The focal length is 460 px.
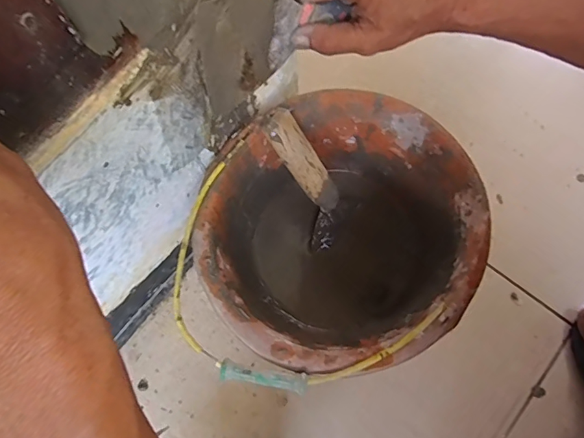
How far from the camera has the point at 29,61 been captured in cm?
23.3

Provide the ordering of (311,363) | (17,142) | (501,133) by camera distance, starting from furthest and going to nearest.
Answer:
(501,133)
(311,363)
(17,142)

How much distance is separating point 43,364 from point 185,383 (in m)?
0.459

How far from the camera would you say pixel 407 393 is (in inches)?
22.71

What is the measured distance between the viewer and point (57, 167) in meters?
0.303

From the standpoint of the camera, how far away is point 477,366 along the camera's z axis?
1.944ft

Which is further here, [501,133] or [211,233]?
[501,133]

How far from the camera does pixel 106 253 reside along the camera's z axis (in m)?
0.435

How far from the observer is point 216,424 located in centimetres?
57.8

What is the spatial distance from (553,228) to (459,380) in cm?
25.6

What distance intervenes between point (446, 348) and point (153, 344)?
15.17 inches

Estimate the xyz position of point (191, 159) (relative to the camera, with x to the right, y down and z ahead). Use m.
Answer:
(-0.099, -0.058, 0.450)

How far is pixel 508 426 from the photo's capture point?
572 millimetres

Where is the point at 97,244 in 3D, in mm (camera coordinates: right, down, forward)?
(-173, 23, 407)

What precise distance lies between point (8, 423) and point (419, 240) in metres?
0.473

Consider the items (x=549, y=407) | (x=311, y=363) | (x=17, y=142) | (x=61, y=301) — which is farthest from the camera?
(x=549, y=407)

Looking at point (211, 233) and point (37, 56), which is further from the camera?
point (211, 233)

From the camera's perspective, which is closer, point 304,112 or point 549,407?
point 304,112

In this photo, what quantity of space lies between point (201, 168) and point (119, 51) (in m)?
0.202

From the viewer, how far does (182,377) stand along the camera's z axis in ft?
1.947

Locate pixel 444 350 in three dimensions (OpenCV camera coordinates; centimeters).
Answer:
(20.0, 17.2, 59.8)

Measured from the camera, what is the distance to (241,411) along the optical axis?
58.3 cm

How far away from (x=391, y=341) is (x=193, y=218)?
0.732ft
